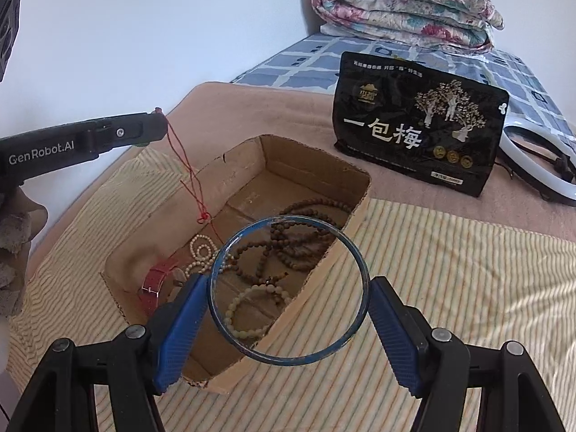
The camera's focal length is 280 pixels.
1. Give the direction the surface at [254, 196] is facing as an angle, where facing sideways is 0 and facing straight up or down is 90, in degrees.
Roughly 88°.
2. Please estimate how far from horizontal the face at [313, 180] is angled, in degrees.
Roughly 74°.
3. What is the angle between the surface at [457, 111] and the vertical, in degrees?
Roughly 11°.
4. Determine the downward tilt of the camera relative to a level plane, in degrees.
Roughly 50°.
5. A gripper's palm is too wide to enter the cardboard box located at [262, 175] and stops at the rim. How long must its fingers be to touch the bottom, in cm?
Roughly 5.5cm.
